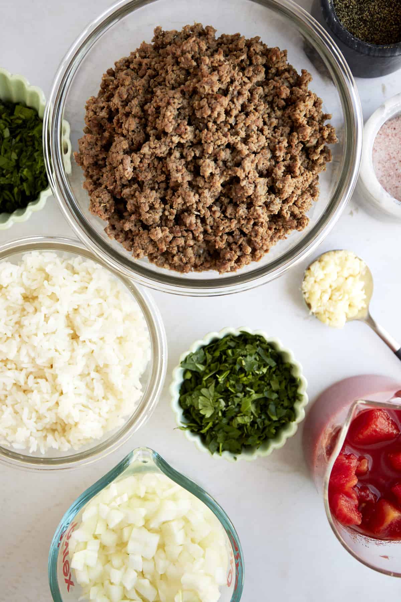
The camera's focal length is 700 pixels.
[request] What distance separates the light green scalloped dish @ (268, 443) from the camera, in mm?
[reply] 499 mm
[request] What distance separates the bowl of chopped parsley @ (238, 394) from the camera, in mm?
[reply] 493 mm
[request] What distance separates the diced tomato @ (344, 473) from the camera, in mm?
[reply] 449 mm
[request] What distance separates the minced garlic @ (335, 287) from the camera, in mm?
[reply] 508 mm
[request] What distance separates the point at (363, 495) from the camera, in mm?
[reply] 458 mm
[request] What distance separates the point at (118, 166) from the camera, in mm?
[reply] 396 mm
